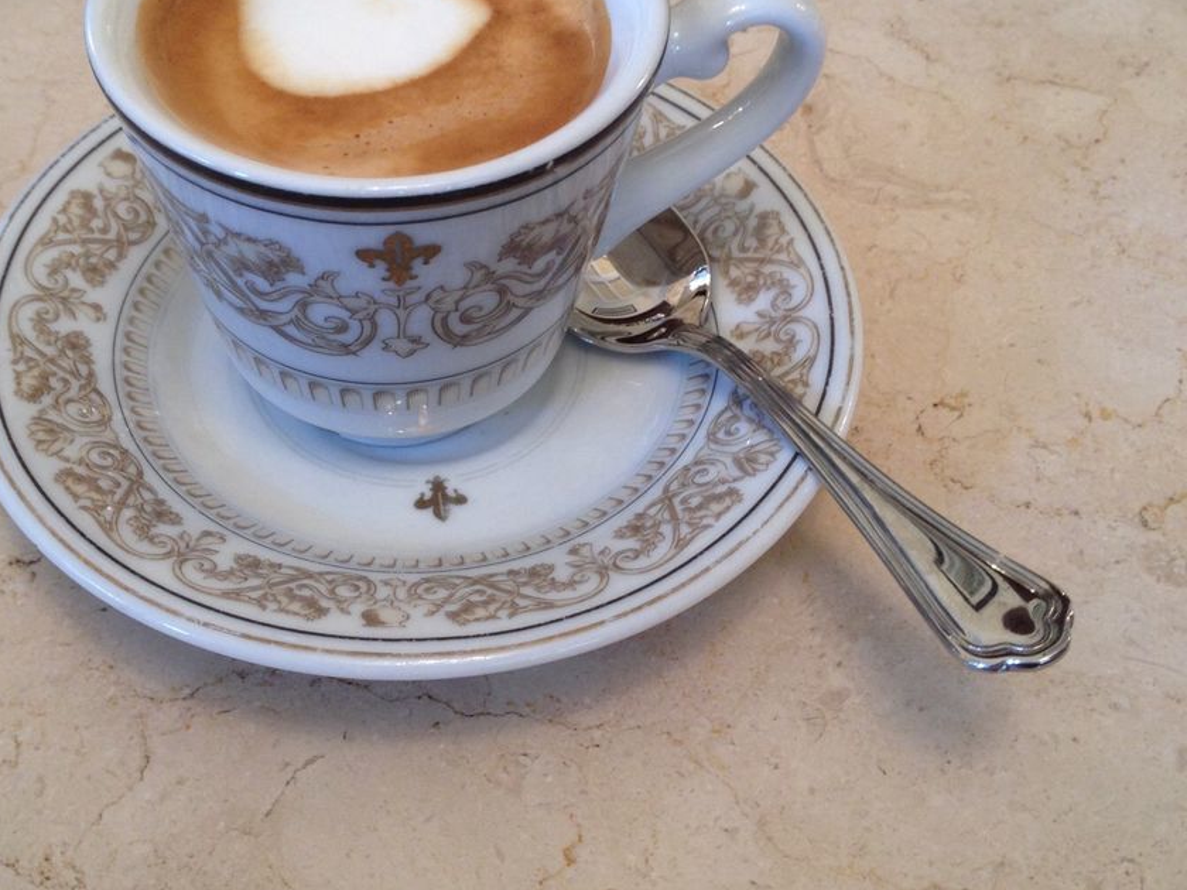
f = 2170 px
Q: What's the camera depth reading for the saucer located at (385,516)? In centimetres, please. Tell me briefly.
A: Estimated at 29.9 cm.
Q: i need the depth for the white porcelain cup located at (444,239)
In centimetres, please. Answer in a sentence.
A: It's roughly 26.7 cm from the lens.
